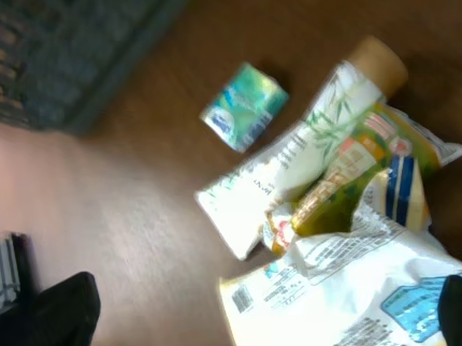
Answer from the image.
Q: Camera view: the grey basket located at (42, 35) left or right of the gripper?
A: left
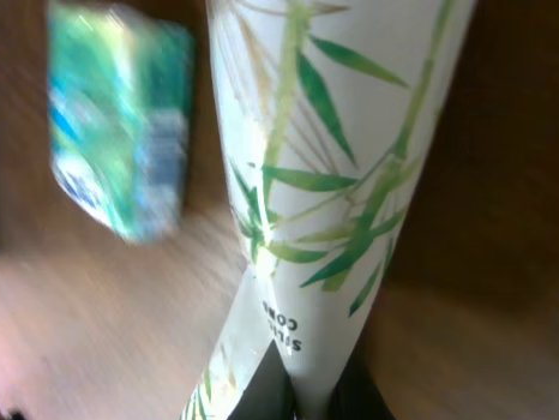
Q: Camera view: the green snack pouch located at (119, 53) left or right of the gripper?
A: left
